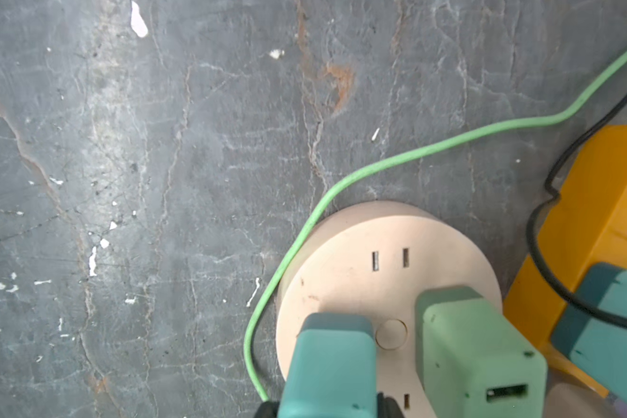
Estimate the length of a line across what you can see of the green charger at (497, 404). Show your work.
Actual size: about 3.4 cm
Endpoints: (436, 415), (544, 396)
Size in pixels = sqrt((544 - 436)^2 + (415 - 396)^2) = 110 px
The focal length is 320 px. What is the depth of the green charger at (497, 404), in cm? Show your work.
Depth = focal length * actual size / size in pixels = 320 * 3.4 / 110 = 9.9 cm
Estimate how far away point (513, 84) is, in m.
0.145
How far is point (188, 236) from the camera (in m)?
0.148
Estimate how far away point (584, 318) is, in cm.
13.1
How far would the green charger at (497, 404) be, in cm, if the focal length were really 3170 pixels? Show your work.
Depth = focal length * actual size / size in pixels = 3170 * 3.4 / 110 = 98.0 cm
